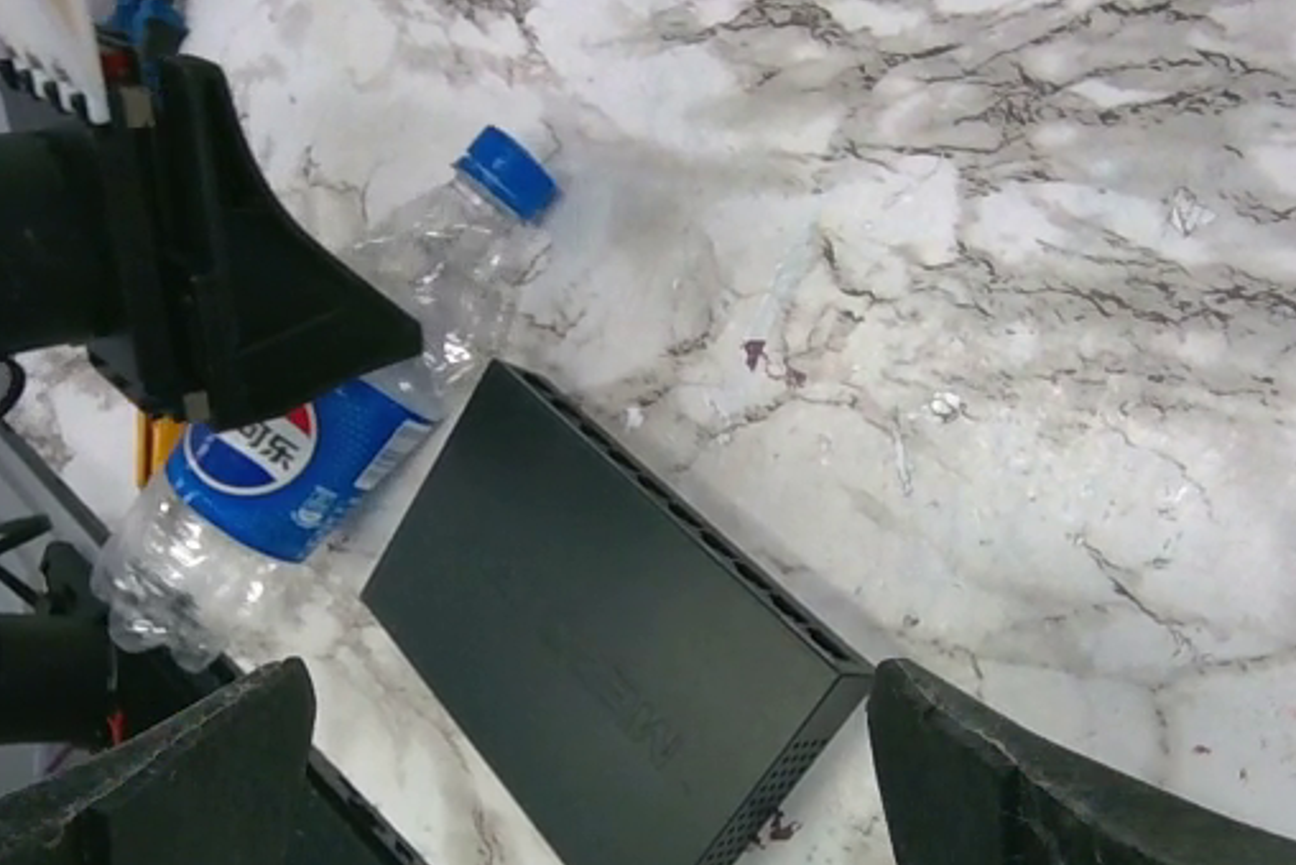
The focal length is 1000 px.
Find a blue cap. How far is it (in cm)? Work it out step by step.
Pixel: (501, 164)
Endpoints: (471, 143), (550, 203)
Apparent span = √((550 − 471)² + (203 − 143)²) = 99 px
Actual span ≈ 3.2 cm
Distance = focal length × actual span / apparent span = 1000 × 3.2 / 99 = 32.3 cm
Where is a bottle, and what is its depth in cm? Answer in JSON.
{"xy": [246, 501], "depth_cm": 36.3}
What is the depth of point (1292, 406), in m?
0.212
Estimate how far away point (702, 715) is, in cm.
26.7
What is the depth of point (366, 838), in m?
0.385
